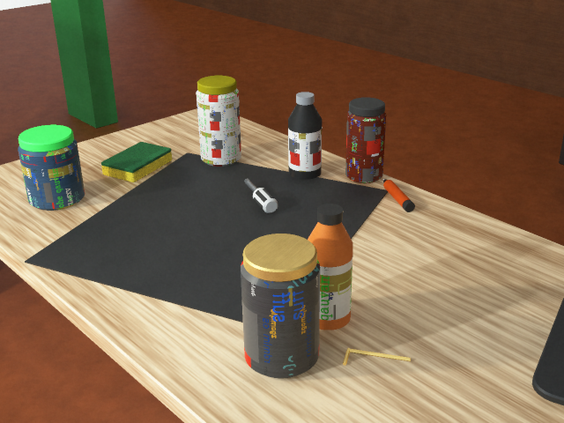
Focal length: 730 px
**At what distance from the camera does the spot at pixel (356, 256) appear?**
~103.4 centimeters

**Is the jar located at (218, 120) nearer to the camera than the spot at pixel (316, 290), or the other way round?**
the spot at pixel (316, 290)

**Would you say the sponge located at (137, 161) sits under 290 centimeters away from the camera? True or false?**
true

**Is it the spot at pixel (397, 217) or the hex key located at (373, 354) that's farther from the camera?**
the spot at pixel (397, 217)

**Let me know the depth of the spot at pixel (391, 195).**
~119.2 centimeters

**From the camera, how far is the spot at pixel (347, 357)?**
~83.3 centimeters

**What depth does the camera see the spot at pixel (560, 396) at?**
~75.8 centimeters

